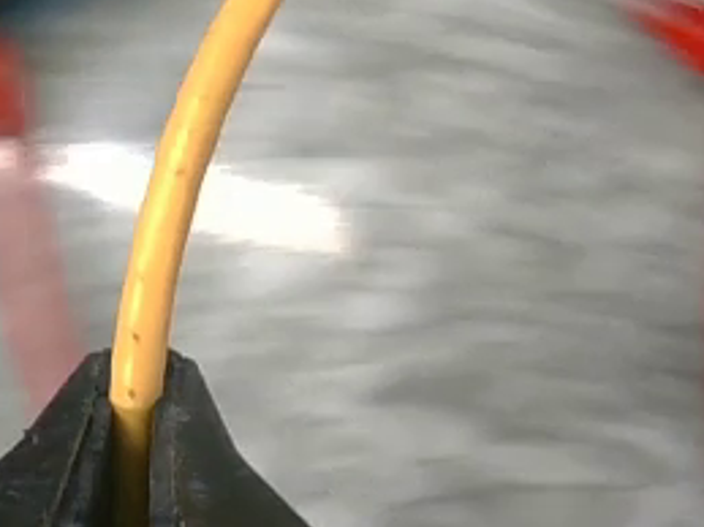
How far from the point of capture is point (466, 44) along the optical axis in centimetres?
26.3

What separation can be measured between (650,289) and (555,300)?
0.067 ft

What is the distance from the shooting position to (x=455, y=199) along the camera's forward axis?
0.26 m

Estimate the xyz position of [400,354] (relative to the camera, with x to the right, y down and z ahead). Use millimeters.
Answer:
(11, 21, 255)

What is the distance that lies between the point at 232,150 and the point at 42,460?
170 mm

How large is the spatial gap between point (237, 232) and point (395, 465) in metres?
0.07

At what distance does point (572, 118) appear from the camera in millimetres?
259

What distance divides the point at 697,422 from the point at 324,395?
0.08m

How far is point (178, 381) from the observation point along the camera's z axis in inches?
5.16

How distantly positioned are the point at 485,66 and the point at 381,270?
0.05 m

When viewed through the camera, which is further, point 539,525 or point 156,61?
point 156,61

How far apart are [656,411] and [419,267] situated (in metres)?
0.06

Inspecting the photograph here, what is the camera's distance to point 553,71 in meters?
0.26

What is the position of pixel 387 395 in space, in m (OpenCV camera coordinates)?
(0.007, 0.031, 0.254)

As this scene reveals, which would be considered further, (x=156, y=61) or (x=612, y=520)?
(x=156, y=61)

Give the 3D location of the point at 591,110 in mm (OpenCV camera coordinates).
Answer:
(54, -36, 259)

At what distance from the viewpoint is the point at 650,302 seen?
0.827 ft

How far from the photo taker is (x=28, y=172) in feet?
0.88

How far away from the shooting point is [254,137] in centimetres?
26.4

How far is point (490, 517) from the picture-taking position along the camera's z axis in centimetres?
24.9
